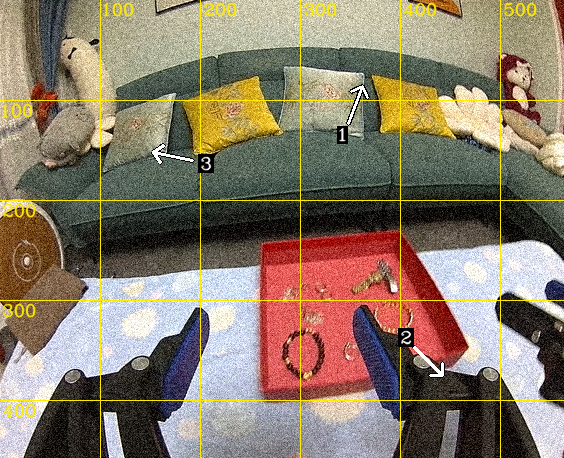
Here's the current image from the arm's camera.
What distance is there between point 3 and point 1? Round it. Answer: 111 cm
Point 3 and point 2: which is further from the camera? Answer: point 3
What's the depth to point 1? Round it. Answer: 114 cm
